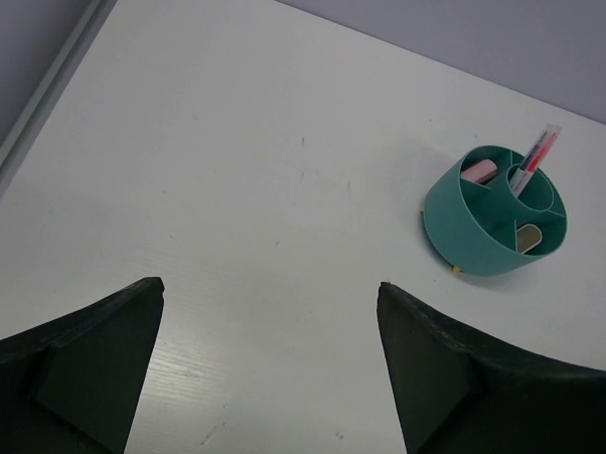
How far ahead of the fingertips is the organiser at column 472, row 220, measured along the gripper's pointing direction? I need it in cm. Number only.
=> 21.0
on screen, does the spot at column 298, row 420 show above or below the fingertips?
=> below
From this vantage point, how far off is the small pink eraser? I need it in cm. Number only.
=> 49.2
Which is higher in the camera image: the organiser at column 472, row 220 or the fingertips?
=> the organiser at column 472, row 220
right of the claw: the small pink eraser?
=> yes
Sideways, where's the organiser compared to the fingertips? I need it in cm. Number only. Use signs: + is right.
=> 20.8
